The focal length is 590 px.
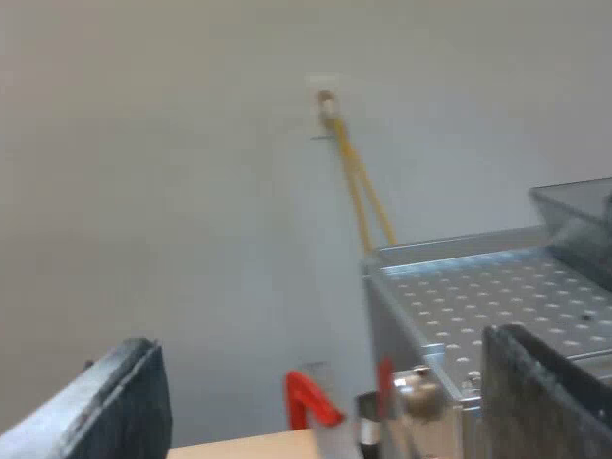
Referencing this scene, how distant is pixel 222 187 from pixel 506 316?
46.7 centimetres

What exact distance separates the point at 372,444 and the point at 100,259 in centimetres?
42.9

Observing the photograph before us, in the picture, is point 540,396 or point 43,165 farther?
point 43,165

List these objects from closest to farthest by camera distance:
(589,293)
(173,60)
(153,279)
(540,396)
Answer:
(540,396), (589,293), (173,60), (153,279)

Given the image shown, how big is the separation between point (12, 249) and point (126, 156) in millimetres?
197

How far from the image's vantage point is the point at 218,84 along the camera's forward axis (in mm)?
755

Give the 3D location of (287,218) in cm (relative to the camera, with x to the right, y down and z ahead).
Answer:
(-2.6, -1.5, 81.8)

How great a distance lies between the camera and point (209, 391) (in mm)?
899

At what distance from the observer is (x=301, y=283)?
84.7 centimetres

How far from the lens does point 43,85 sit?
0.739m

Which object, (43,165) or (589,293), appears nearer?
(589,293)

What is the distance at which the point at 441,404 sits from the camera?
0.372 m

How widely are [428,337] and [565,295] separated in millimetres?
121

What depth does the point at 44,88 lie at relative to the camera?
74.0 centimetres

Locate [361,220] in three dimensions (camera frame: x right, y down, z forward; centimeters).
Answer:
(7.8, -1.2, 82.4)

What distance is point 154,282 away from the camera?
822 millimetres

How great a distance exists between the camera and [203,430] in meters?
0.934

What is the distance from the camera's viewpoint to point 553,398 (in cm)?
8.9

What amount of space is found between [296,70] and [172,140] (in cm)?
18.1

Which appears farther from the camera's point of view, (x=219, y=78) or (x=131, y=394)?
(x=219, y=78)

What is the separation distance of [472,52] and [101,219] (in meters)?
0.534

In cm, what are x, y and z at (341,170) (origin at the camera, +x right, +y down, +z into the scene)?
(4.8, -8.0, 80.8)

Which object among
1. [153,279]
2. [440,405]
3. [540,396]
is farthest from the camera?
[153,279]
